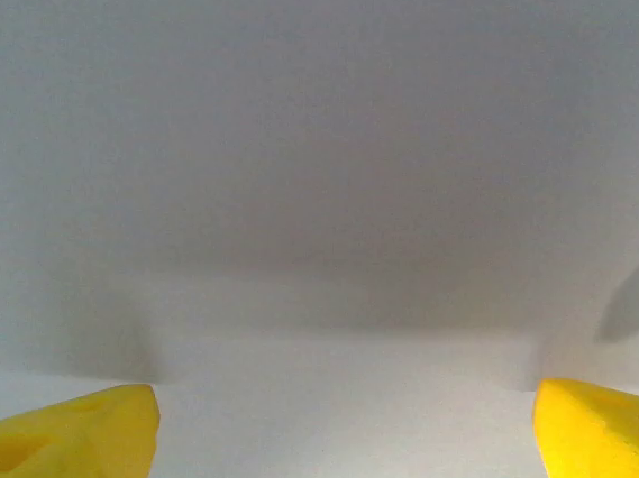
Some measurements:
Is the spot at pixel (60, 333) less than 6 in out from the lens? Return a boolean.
True

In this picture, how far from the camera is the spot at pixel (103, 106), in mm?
79 mm

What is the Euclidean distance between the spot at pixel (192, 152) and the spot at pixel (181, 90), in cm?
1.1 cm

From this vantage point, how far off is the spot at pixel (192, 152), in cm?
8.1 cm

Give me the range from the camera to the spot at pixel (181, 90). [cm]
7.7 cm

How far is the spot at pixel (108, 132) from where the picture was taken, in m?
0.081 m

